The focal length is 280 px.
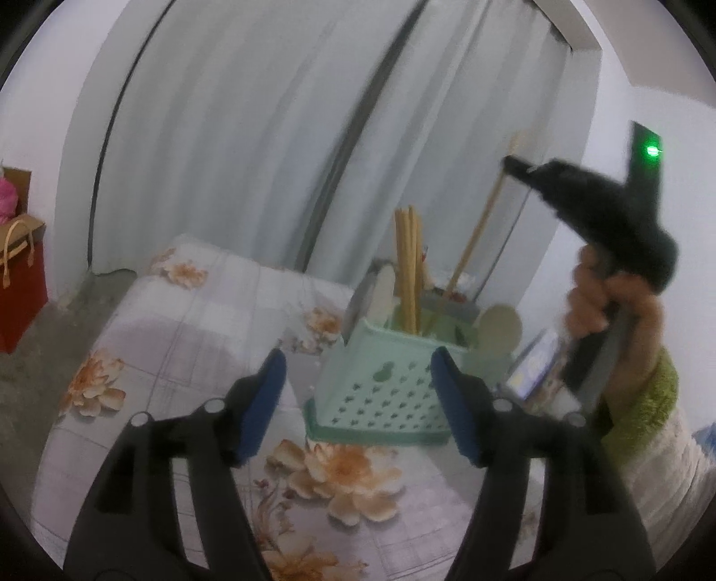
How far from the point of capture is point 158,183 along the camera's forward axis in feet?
2.647

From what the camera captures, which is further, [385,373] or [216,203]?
[216,203]

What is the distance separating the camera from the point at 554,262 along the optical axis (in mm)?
1214

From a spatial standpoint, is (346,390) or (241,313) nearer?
(346,390)

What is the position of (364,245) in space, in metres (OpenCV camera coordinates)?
(0.020, -0.162, 1.146)

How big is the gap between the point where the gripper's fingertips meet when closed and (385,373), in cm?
9.4

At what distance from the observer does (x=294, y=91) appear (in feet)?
2.687

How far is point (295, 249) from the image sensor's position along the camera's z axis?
1.114m

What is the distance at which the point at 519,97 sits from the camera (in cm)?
106.5

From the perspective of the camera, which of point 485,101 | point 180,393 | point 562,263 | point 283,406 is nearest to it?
point 180,393

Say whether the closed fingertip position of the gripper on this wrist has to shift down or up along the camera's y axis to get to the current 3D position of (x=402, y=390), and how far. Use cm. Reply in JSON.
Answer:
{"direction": "down", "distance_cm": 6.1}

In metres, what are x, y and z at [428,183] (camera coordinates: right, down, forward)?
(0.331, -0.478, 1.228)

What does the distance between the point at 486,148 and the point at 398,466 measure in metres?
1.445

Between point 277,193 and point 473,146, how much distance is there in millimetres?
972

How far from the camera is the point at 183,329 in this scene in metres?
0.283

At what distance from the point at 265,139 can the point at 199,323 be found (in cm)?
83.1

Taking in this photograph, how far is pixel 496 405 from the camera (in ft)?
0.230

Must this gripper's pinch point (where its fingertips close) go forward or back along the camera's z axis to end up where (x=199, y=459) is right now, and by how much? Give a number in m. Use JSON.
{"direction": "back", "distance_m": 0.081}

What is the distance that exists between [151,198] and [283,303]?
869 millimetres

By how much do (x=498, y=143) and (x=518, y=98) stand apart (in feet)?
1.082

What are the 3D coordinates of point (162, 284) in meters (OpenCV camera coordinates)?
(-0.295, 0.001, 0.334)

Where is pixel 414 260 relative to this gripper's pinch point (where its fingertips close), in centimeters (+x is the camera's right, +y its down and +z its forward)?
(5.0, -5.6, 11.7)

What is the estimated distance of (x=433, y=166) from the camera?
118.8cm

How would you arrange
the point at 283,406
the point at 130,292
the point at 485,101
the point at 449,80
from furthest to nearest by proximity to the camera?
the point at 485,101 → the point at 449,80 → the point at 130,292 → the point at 283,406

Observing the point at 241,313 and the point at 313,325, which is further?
the point at 313,325

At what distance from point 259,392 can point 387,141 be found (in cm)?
101.8

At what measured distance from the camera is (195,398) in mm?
211
